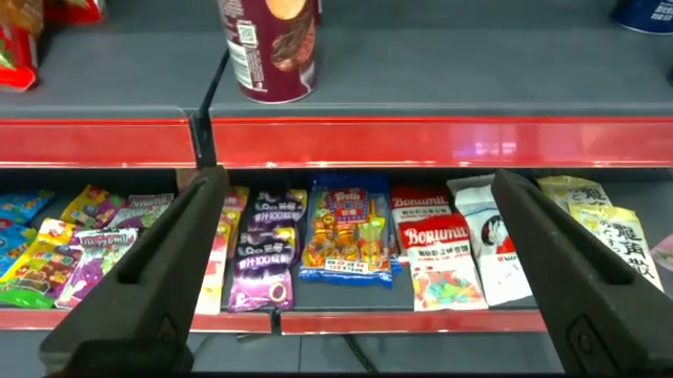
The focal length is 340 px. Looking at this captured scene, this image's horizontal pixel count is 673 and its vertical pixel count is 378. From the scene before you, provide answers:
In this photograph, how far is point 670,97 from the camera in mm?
270

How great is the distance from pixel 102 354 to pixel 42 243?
0.817m

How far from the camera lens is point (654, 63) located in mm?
305

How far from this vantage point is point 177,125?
0.889 feet

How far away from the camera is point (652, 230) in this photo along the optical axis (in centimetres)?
68.2

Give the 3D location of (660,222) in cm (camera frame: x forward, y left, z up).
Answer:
(69.6, -66.8, -5.2)

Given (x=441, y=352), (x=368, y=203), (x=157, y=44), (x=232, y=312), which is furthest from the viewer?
(x=441, y=352)

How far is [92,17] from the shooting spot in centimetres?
37.5

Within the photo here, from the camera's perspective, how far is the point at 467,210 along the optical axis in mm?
650

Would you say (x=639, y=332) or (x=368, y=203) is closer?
(x=639, y=332)

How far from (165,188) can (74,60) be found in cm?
48.2

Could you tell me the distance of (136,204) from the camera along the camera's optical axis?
73.1cm

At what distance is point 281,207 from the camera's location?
697 mm

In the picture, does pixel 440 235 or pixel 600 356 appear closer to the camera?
pixel 600 356

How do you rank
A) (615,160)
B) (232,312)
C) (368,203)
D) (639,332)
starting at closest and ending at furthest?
(639,332) → (615,160) → (232,312) → (368,203)

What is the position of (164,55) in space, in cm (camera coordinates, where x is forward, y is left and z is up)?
(32.7, 16.4, 13.6)

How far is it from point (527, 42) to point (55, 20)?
1.641ft

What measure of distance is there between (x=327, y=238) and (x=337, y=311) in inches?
5.05

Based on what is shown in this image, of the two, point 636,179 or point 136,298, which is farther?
point 636,179

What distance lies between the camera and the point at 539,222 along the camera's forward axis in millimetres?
97

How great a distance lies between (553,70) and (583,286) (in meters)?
0.290

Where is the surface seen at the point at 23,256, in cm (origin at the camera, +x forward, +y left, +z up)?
(65.7, 60.0, -11.5)

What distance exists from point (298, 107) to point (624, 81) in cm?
27.6
